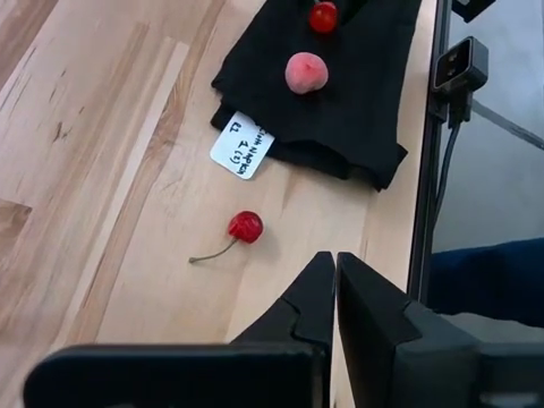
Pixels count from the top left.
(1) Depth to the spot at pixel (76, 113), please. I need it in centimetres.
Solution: Close to 25.4 centimetres.
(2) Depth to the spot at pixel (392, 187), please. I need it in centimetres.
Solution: Close to 32.6 centimetres.
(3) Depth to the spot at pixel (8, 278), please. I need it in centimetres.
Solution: Close to 22.0 centimetres.
